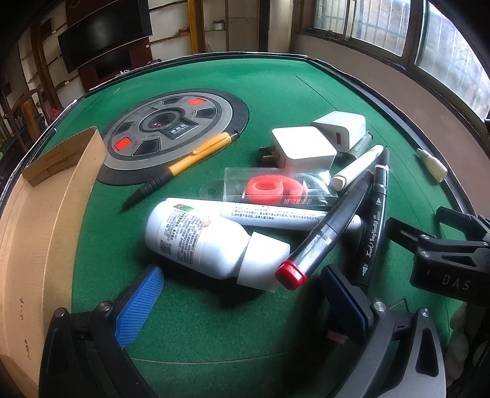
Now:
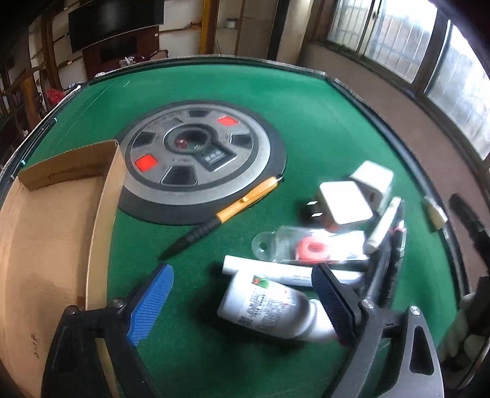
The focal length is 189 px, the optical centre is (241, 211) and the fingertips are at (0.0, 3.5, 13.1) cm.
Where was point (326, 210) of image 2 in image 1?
[279, 151]
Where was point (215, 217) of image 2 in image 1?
[167, 170]
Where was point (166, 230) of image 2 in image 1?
[130, 188]
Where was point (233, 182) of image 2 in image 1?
[191, 144]
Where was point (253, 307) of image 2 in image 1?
[169, 228]
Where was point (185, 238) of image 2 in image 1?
[140, 190]
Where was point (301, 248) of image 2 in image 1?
[248, 187]
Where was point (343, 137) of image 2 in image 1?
[316, 101]
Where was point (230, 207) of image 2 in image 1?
[182, 161]
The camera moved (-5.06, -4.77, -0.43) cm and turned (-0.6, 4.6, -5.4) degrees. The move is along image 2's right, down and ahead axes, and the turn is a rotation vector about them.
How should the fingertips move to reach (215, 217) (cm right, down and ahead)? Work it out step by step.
Same point in image 1: (167, 170)
Lens distortion: too large to triangulate
Depth by eye ≈ 14.8 cm
Right of the camera = (x - centre x) · depth / focal length = (215 - 241) · 14.8 / 189 = -2.0 cm
Down from the camera = (y - centre y) · depth / focal length = (217 - 211) · 14.8 / 189 = 0.5 cm
Offset = (right, down, depth) - fingertips = (-2.0, 0.5, 14.8) - (0.0, 3.5, 13.1) = (-2.0, -3.0, 1.7) cm
If I closed now, would that point be between the fingertips? no
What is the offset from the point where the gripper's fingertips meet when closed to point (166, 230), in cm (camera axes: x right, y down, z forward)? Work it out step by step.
Same point in image 1: (130, 188)
Lens distortion: too large to triangulate
Depth by eye ≈ 14.7 cm
Right of the camera ≈ -6.2 cm
Down from the camera ≈ 1.5 cm
Offset = (right, down, depth) - fingertips = (-6.2, 1.5, 14.7) - (0.0, 3.5, 13.1) = (-6.2, -2.0, 1.6) cm
If I closed now, would that point be between the fingertips? no
